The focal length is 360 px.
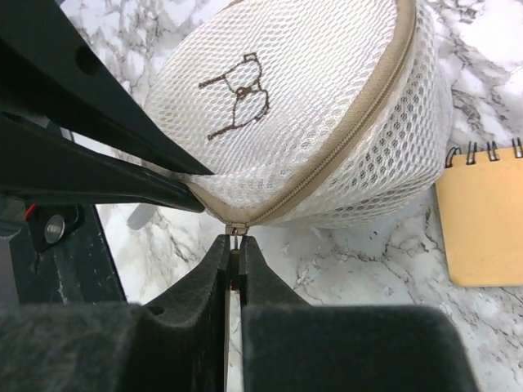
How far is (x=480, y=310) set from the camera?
20.6 cm

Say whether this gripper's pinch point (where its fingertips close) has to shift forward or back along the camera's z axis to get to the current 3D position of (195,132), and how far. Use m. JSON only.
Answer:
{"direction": "forward", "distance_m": 0.029}

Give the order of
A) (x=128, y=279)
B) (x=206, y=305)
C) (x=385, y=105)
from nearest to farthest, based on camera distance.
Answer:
(x=206, y=305) → (x=385, y=105) → (x=128, y=279)

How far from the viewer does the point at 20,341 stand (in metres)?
0.031

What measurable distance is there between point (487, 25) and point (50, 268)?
43.5 cm

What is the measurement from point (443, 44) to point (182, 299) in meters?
0.266

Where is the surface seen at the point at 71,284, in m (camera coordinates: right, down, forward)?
(-0.187, 0.086, 0.340)

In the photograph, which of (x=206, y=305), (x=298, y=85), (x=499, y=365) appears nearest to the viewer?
(x=206, y=305)

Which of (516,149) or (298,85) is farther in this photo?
(516,149)

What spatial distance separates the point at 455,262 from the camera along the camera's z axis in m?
0.209

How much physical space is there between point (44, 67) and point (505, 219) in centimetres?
23.3

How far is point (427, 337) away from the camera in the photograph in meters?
0.032

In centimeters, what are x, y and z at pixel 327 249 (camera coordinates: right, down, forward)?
(4.6, 3.8, 25.1)

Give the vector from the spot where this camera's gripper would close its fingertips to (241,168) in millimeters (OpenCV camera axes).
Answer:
(2, -31, 7)

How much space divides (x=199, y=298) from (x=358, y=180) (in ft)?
0.277

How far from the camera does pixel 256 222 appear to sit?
14.2cm

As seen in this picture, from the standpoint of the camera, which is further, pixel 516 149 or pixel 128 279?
pixel 128 279

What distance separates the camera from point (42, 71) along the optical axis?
0.313ft

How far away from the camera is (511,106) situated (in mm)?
227

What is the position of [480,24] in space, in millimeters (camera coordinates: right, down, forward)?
(153, -120, 249)

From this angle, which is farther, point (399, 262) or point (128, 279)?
point (128, 279)

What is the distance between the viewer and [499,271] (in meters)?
0.199

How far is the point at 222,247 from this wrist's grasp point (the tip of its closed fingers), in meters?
0.026

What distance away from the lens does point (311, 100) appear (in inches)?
6.38

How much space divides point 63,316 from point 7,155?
77mm

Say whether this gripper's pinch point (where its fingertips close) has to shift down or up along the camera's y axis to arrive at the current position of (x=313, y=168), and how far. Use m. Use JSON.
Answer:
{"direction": "up", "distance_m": 0.030}

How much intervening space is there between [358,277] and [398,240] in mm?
36
